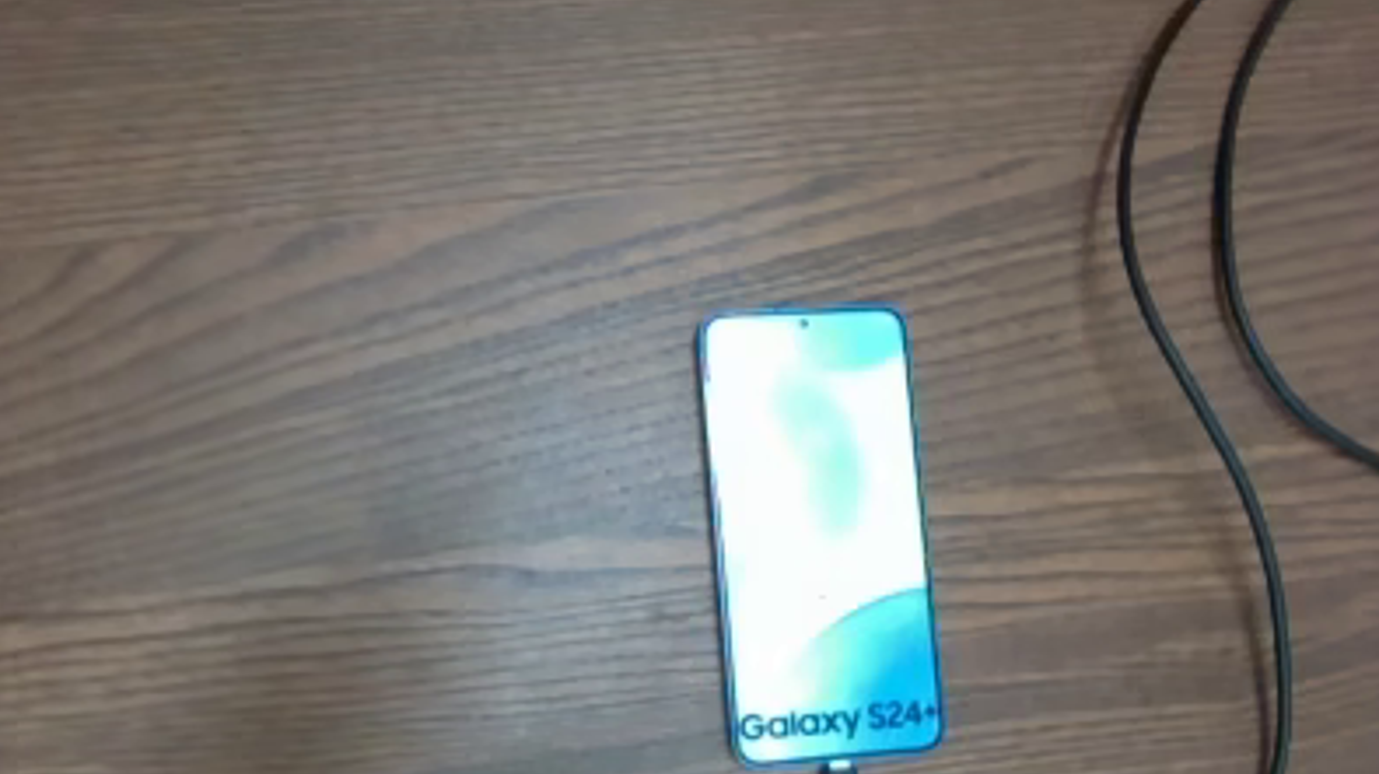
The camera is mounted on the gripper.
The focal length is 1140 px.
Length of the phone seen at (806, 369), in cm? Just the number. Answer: 15.5
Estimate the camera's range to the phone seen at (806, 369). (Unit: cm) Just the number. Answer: 40.1
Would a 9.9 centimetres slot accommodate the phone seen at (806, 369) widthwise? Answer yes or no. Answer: Yes.
